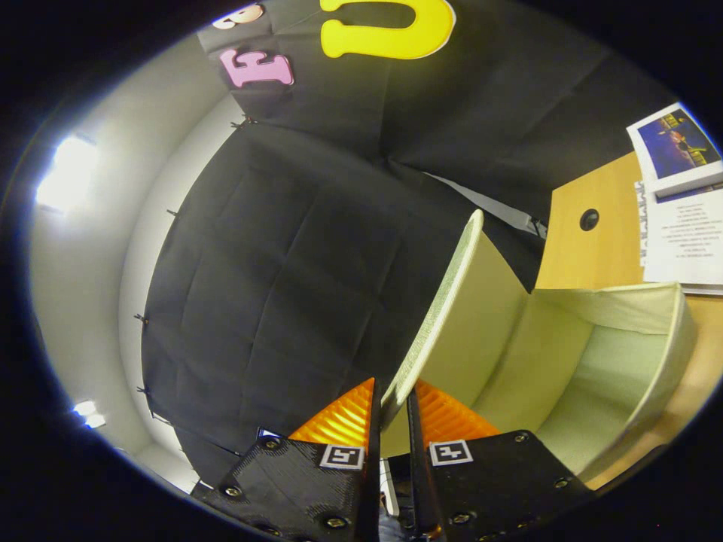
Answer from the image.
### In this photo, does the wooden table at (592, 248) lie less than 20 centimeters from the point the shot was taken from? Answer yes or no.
no

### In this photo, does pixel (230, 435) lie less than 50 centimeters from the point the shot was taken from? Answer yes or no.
no

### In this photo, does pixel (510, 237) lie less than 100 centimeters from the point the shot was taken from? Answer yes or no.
yes

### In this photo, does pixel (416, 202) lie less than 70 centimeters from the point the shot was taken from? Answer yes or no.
no

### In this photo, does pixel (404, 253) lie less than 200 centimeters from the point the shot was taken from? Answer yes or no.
yes

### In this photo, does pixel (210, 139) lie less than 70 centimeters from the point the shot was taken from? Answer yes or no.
no

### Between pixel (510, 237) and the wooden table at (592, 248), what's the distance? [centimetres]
roughly 51 centimeters

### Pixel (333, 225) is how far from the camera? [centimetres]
roughly 90 centimeters

